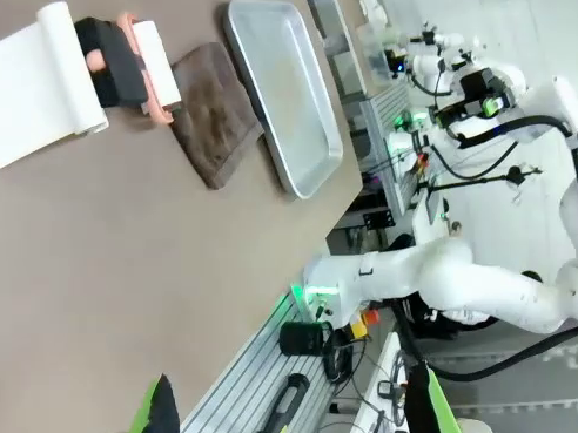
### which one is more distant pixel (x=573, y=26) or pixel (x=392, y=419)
Pixel (x=573, y=26) is the farther one.

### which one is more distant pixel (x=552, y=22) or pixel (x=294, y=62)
Pixel (x=552, y=22) is the farther one.

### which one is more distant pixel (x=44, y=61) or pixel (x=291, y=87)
Pixel (x=291, y=87) is the farther one.

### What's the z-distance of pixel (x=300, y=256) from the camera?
0.744 m or so.

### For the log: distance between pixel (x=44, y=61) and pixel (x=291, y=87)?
Around 0.573 m, point to point.

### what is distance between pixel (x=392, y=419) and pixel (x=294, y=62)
approx 1.058 m

